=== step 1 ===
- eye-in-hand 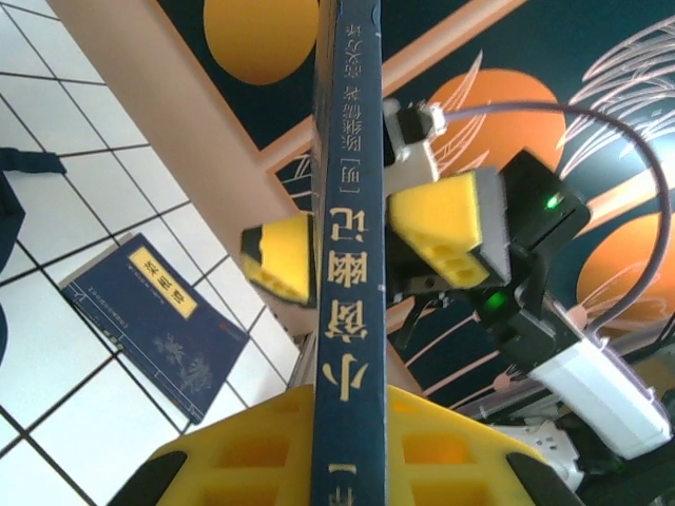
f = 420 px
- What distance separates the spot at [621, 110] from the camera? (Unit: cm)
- 60.6 cm.
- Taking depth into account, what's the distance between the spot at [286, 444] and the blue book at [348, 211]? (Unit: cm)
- 4.0 cm.
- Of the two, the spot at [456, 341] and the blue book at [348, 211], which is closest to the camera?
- The blue book at [348, 211].
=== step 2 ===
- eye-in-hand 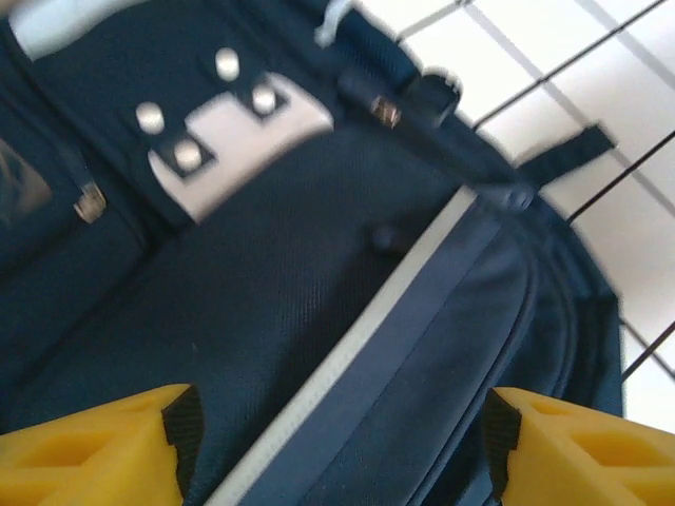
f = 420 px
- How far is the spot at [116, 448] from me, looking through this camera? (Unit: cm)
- 6.4 cm.
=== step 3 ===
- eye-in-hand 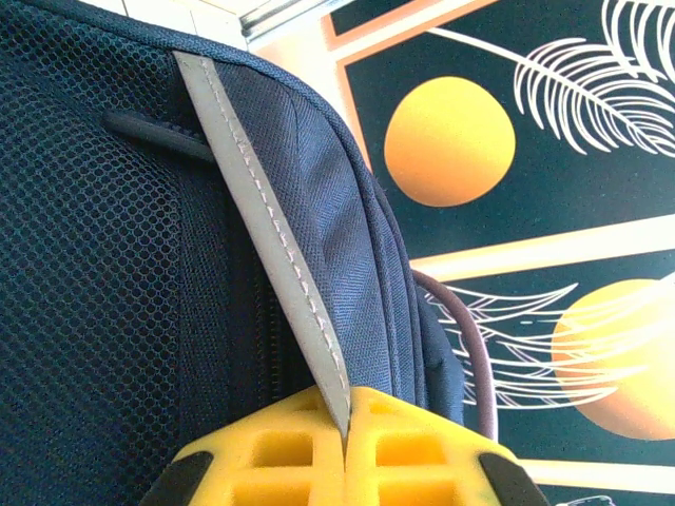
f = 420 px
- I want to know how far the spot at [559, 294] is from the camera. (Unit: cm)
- 57.6 cm.
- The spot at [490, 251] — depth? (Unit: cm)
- 60.1 cm.
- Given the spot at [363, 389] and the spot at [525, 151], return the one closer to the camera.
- The spot at [363, 389].
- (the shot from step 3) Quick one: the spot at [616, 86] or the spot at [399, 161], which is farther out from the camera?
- The spot at [399, 161].
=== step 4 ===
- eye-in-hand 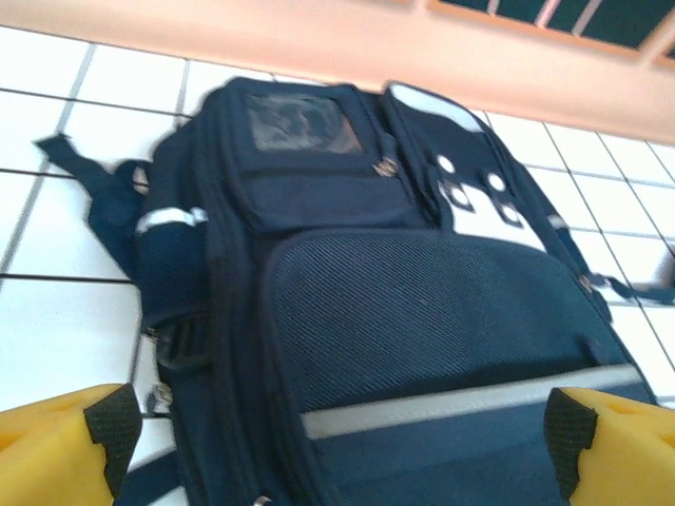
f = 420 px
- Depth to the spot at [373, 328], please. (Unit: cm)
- 20.5 cm.
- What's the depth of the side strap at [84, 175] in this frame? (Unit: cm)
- 34.7 cm.
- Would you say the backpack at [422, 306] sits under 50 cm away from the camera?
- Yes.
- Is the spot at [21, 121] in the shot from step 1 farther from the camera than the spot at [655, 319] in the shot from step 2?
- Yes.
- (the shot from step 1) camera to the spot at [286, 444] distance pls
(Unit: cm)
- 6.6 cm.
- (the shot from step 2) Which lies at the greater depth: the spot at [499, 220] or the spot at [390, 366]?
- The spot at [499, 220].
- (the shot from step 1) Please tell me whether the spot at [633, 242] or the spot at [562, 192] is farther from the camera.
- The spot at [633, 242].
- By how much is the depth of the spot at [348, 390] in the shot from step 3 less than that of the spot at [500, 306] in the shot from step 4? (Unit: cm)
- 17.6 cm.
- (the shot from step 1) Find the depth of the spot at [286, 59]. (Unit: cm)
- 64.1 cm.
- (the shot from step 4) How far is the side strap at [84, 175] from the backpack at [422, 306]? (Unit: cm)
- 30.0 cm.
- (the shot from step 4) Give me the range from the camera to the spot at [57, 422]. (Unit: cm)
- 7.2 cm.
